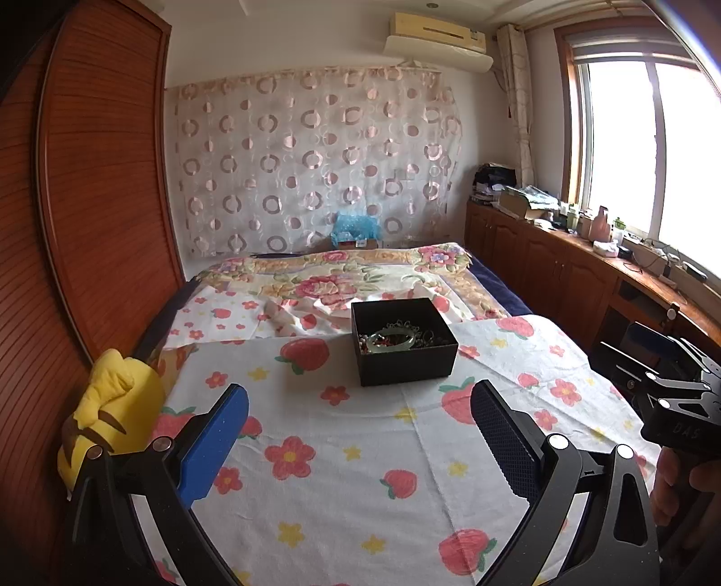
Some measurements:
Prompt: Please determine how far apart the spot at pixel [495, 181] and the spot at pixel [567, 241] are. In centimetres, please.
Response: 91.9 centimetres

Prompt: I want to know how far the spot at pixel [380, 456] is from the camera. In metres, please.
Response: 0.260 metres

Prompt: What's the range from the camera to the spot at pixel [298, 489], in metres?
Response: 0.224 metres

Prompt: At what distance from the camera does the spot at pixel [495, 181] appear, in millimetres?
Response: 1843 millimetres

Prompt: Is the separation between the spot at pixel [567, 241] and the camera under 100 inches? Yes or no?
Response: Yes

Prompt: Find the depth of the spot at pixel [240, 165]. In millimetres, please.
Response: 1729 millimetres

